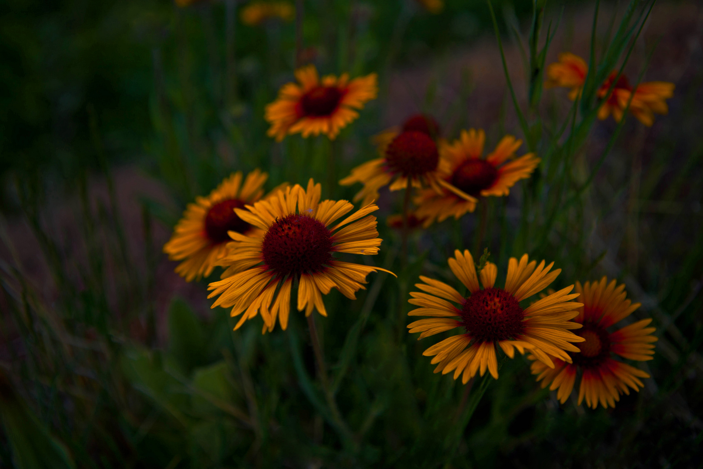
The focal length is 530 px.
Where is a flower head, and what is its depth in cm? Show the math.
Location: (294, 255)
Opposite edges: (212, 304), (377, 207)
Apparent size = √((377 − 212)² + (304 − 207)²) = 191 px
Real size ≈ 6.9 cm
Distance from the camera = focal length × real size / apparent size = 530 × 6.9 / 191 = 19.1 cm
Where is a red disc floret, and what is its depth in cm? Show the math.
Location: (297, 245)
Opposite edges: (261, 251), (331, 240)
Apparent size = √((331 − 261)² + (251 − 240)²) = 71 px
Real size ≈ 2.5 cm
Distance from the camera = focal length × real size / apparent size = 530 × 2.5 / 71 = 18.7 cm
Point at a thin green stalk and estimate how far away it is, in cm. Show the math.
Location: (326, 384)
Opposite edges: (308, 315), (346, 444)
Apparent size = √((346 − 308)² + (444 − 315)²) = 134 px
Real size ≈ 5.5 cm
Distance from the camera = focal length × real size / apparent size = 530 × 5.5 / 134 = 21.8 cm
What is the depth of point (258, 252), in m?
0.202
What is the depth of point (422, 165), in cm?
22.8
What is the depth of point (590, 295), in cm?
20.3
